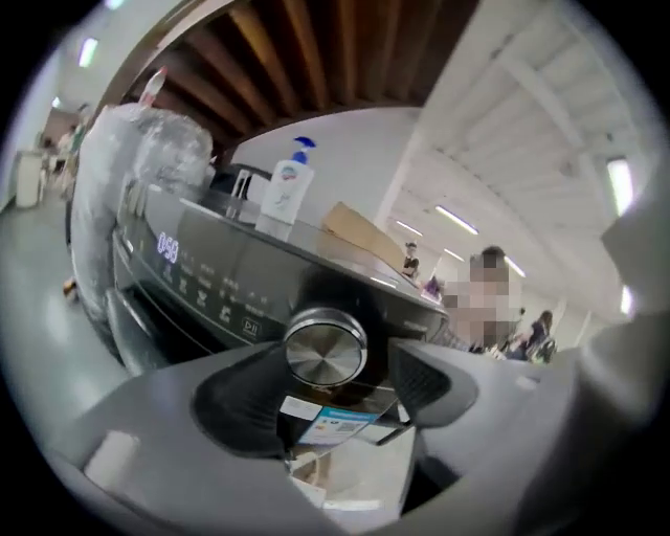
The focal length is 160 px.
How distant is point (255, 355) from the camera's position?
0.062 metres

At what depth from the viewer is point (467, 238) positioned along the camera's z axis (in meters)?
3.463

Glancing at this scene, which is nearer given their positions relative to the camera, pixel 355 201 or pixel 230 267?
pixel 230 267

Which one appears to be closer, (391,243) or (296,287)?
(296,287)

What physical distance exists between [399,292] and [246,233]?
128 millimetres

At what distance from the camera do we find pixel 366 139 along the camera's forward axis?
1342 mm

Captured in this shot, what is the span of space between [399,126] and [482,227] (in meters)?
3.306

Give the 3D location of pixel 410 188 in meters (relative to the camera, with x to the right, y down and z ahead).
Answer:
(1.705, -1.802, 3.262)

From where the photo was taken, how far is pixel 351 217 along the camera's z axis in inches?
37.07

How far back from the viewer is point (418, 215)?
3.586 m

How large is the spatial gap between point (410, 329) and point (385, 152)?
1819 mm

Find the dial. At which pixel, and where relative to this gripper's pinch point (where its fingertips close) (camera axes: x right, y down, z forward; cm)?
[327,349], offset (-1.5, 0.5, -0.5)

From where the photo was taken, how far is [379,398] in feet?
0.440

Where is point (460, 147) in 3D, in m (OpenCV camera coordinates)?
(1.637, -1.596, 1.483)

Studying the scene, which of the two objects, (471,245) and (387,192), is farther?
(471,245)

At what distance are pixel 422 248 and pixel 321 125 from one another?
353.1 cm

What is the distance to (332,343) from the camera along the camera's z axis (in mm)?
104

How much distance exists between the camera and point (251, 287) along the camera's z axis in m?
0.114
